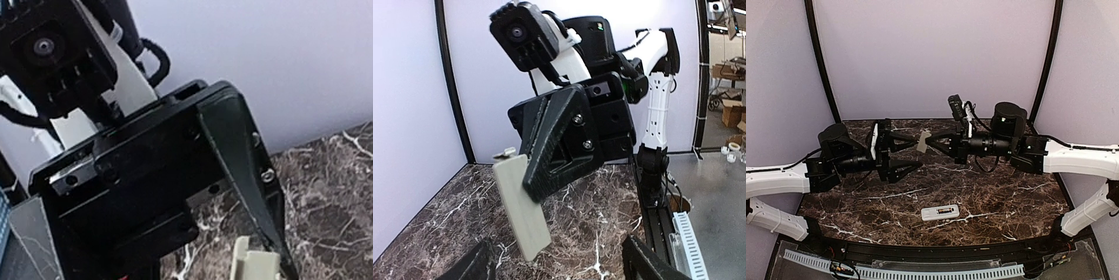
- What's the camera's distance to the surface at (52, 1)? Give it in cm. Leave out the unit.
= 12.9
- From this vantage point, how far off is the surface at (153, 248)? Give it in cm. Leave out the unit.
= 19.5
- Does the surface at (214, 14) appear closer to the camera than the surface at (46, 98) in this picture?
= no
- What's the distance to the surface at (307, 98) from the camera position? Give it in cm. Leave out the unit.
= 71.6
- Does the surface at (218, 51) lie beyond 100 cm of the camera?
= no
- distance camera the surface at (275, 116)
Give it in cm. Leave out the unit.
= 72.9
